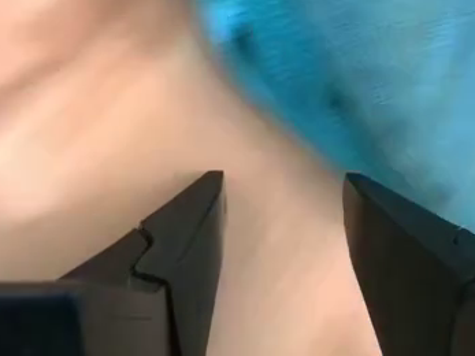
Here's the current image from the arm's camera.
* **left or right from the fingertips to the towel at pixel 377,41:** right
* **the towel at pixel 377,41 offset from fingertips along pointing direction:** 0.5 in
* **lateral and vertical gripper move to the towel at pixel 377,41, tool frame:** right: 0.9 in / up: 1.4 in
